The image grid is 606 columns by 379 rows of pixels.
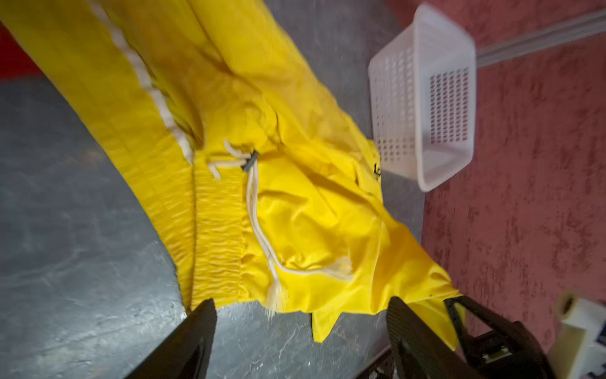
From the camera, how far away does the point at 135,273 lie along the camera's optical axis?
7.54 inches

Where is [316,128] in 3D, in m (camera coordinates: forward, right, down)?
(0.266, 0.020, -0.070)

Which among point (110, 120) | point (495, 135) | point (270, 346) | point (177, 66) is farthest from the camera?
point (495, 135)

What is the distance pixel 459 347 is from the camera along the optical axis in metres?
0.26

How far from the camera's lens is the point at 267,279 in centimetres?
24.6

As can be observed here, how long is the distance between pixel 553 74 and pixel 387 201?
1.599ft

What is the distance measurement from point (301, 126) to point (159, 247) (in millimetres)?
189

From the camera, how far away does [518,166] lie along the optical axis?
1.763 feet

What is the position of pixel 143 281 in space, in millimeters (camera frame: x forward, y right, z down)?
(196, -144, 81)

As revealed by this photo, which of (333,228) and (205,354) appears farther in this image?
(333,228)

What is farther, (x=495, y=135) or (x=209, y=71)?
(x=495, y=135)

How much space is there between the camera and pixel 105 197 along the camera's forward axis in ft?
0.58

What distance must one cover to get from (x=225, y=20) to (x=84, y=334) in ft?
0.90

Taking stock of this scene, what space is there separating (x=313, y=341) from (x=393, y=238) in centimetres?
20.5

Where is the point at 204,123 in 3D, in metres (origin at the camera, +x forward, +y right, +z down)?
(0.202, -0.092, -0.057)

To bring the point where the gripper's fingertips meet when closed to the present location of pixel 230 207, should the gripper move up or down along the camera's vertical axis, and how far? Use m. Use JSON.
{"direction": "up", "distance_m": 0.032}

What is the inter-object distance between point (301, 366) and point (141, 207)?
31.8cm

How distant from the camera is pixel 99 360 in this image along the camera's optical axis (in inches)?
6.99

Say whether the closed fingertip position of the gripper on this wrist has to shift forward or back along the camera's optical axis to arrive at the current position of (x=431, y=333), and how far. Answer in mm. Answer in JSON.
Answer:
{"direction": "back", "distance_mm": 22}

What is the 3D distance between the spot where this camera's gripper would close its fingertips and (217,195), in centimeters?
15.7

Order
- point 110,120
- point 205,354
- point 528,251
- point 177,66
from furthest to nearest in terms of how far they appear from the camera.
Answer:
point 528,251 → point 177,66 → point 110,120 → point 205,354

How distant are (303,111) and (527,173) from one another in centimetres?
62.2

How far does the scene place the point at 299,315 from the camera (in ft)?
1.07

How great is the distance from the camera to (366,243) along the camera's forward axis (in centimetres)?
28.5

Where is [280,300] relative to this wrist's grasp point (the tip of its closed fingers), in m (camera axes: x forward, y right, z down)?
(0.157, -0.023, 0.073)

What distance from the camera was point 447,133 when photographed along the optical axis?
0.57 m

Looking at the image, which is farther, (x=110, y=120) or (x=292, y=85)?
(x=292, y=85)
